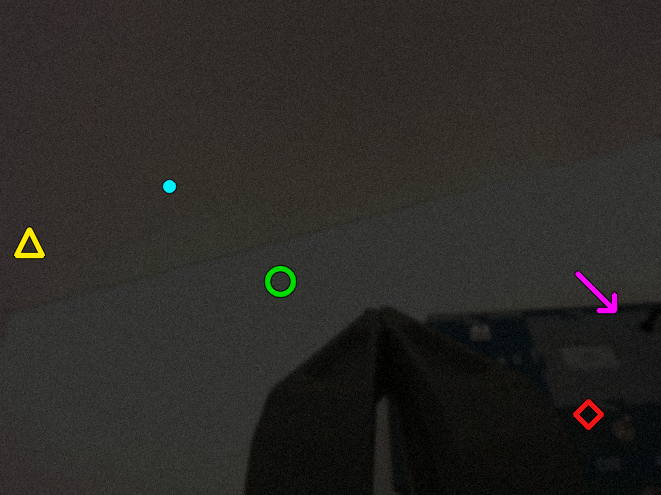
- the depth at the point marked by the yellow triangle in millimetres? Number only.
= 609
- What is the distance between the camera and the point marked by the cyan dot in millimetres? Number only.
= 607
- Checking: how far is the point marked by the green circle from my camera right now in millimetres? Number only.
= 647
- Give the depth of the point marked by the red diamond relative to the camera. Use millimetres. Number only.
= 376
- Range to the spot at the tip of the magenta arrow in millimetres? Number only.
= 444
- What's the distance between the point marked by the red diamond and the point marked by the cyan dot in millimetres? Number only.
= 542
